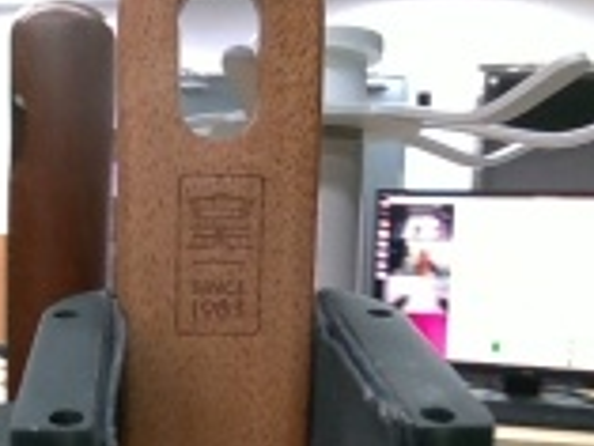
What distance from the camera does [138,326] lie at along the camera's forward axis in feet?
0.297

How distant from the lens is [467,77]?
4884 millimetres

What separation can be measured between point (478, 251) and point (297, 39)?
165.7 cm

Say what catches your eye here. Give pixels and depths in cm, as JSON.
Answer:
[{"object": "wooden spatula", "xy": [213, 326], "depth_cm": 9.1}]

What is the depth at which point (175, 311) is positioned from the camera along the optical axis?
0.298ft

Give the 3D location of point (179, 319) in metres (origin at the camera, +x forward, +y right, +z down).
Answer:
(0.091, -0.013, 0.011)

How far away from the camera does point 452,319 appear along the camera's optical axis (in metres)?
1.720

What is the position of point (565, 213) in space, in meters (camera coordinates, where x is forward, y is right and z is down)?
(1.692, 0.496, -0.012)

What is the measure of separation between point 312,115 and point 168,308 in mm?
28

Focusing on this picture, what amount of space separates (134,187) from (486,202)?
167.1 cm

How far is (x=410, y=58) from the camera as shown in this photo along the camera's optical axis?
4.906m

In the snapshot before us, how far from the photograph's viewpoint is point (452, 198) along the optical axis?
1733 millimetres

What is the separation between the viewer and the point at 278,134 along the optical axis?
0.316 feet

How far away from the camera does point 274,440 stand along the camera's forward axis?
0.300 feet
